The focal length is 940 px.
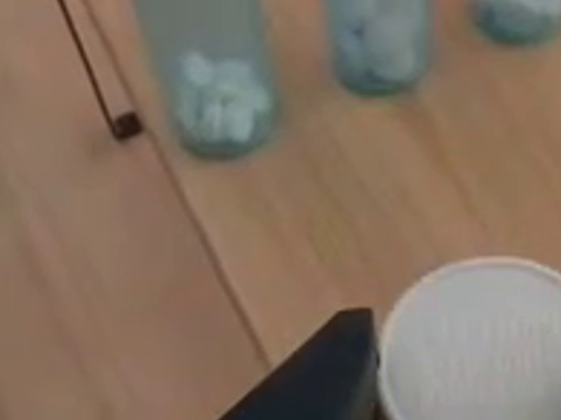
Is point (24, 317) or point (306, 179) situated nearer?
point (306, 179)

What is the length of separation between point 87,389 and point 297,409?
27.0 cm

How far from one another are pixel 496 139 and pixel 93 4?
4.11 inches

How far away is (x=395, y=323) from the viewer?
0.096 meters

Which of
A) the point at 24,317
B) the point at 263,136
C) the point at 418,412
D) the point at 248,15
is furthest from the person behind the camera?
the point at 24,317

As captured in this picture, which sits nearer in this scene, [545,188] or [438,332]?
[438,332]

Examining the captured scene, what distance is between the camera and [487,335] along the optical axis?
0.307 feet

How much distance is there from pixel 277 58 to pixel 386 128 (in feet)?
0.108

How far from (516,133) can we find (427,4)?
34 mm

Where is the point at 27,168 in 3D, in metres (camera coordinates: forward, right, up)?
(0.400, -0.101, 0.017)

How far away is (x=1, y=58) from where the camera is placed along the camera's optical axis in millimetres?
440

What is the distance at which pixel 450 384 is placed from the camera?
9.1 centimetres

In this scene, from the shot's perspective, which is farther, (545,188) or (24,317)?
(24,317)

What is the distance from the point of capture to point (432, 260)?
17.7 cm

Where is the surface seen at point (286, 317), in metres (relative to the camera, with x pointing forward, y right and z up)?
(0.174, 0.002, -0.020)

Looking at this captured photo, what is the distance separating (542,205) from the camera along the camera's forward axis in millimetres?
183

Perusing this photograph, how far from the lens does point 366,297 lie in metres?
0.174

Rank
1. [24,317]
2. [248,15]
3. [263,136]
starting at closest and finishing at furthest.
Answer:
1. [248,15]
2. [263,136]
3. [24,317]

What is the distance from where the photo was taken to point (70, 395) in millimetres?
337

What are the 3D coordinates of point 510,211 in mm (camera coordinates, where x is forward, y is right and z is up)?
(183, 47, 0)

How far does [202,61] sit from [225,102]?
0.012 m

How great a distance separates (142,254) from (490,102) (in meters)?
0.197

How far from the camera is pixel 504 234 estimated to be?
0.589ft
